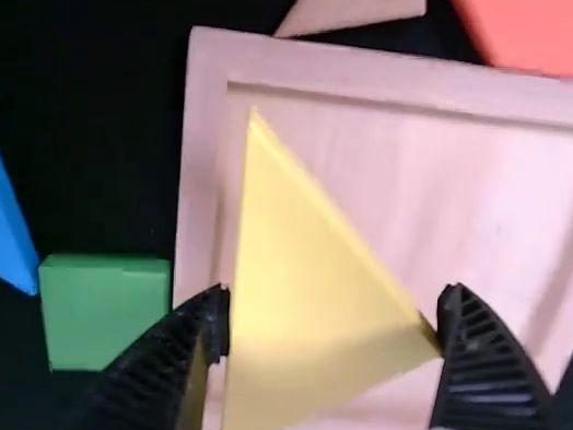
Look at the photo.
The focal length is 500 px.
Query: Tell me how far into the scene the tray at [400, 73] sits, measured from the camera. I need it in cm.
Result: 12.3 centimetres.
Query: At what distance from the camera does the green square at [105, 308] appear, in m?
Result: 0.142 metres.
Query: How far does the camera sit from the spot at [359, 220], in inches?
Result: 5.6 inches.
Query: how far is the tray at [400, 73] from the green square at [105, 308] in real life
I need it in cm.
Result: 10.3 centimetres.
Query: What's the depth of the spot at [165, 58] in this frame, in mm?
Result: 121 millimetres.
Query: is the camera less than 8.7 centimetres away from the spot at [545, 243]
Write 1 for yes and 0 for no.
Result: 0
